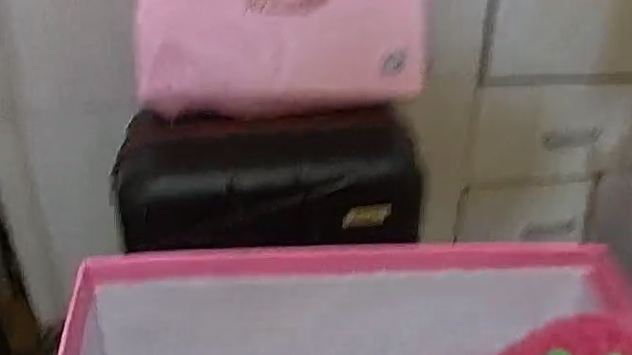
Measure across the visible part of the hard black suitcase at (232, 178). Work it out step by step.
Real span ≈ 35.0 cm
Endpoints: (111, 181), (424, 175)
Apparent span = √((424 − 111)² + (181 − 175)²) = 313 px
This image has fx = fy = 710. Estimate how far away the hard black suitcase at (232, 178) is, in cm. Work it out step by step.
Depth = focal length × real span / apparent span = 710 × 35.0 / 313 = 79.4 cm
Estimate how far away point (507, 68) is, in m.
0.979
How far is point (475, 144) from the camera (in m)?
1.055
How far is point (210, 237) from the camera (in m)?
0.770
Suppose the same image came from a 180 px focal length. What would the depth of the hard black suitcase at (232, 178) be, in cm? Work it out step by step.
Depth = focal length × real span / apparent span = 180 × 35.0 / 313 = 20.1 cm
